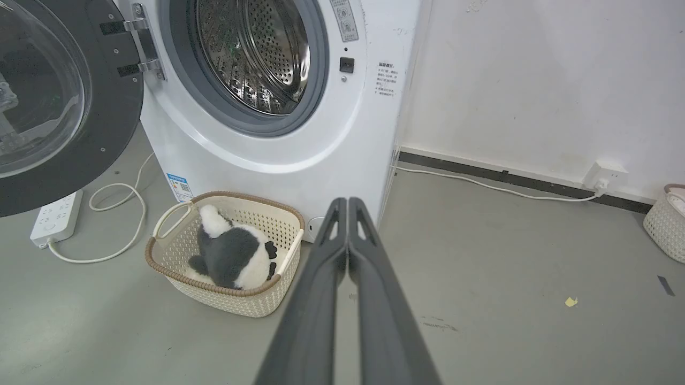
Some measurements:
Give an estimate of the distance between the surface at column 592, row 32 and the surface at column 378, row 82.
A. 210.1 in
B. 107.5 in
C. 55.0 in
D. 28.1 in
D

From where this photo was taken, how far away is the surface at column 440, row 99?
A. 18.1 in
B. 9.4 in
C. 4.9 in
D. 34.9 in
D

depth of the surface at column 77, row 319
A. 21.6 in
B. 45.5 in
A

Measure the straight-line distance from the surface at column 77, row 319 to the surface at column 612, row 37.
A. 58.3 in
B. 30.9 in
A

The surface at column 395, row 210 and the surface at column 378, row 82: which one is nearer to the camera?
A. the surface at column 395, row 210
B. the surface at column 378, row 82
B

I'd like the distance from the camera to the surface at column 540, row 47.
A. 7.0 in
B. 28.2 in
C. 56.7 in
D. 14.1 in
B

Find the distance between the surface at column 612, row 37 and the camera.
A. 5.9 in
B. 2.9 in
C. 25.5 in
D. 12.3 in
C

